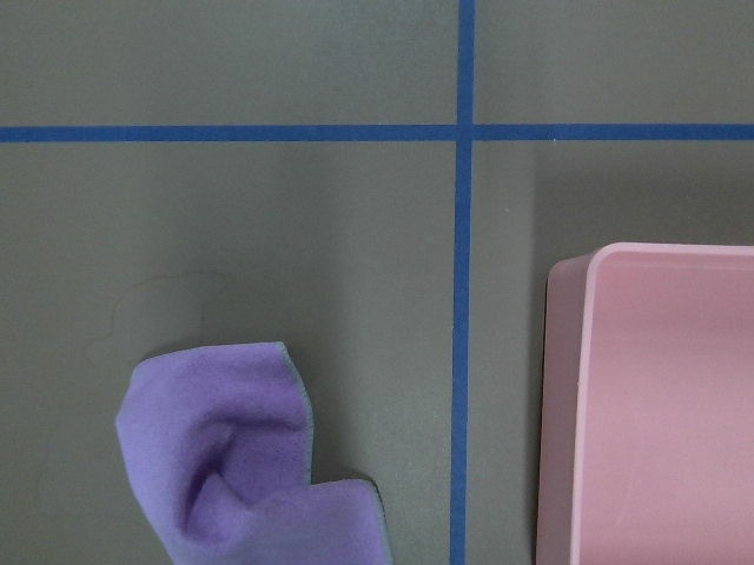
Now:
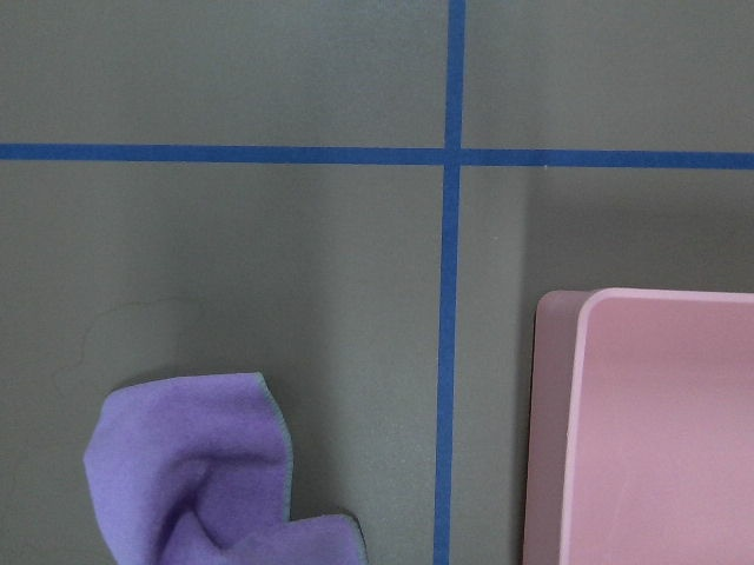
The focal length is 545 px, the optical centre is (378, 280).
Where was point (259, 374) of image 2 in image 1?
[281, 343]
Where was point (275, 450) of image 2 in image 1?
[296, 416]
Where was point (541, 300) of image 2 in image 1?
[551, 270]
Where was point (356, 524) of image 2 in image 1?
[375, 488]
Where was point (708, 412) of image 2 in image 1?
[717, 377]
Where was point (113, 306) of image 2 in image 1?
[142, 280]
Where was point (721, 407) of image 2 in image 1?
[730, 372]
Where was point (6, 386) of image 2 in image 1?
[40, 358]
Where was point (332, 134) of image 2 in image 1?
[349, 113]
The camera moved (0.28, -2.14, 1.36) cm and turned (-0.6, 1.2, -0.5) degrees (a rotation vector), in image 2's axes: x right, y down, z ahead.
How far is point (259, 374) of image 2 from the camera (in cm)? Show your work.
Same point in image 1: (281, 343)
Lens distortion: small
With the camera's turn undone = (281, 343) rotated by (0.6, -1.2, 0.5) degrees = (269, 337)
Disparity in y = 337 - 374 = -37 px
Pixels from centre = 337 - 280 = 57 px
Depth = (focal length · move down - pixels from centre · move ahead) / disparity = (545 · (-2.14) - 57 · 1.36) / (-37) = (-1166.3 - 77.52) / (-37) = -1243.82 / (-37) = 33.6 cm
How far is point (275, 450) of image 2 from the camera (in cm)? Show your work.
Same point in image 1: (296, 416)
Lens distortion: small
With the camera's turn undone = (296, 416) rotated by (0.6, -1.2, 0.5) degrees = (283, 410)
Disparity in y = 410 - 450 = -40 px
Pixels from centre = 410 - 280 = 130 px
Depth = (focal length · move down - pixels from centre · move ahead) / disparity = (545 · (-2.14) - 130 · 1.36) / (-40) = (-1166.3 - 176.8) / (-40) = -1343.1 / (-40) = 33.6 cm
